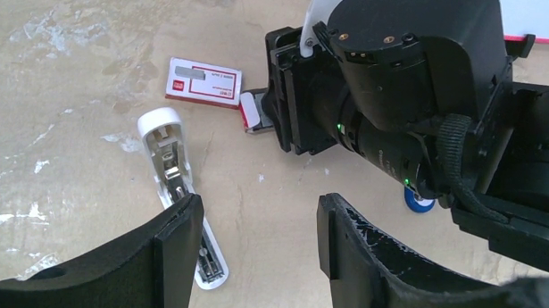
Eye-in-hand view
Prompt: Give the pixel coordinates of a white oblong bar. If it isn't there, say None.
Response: 178,184

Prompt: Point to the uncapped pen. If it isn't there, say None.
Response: None

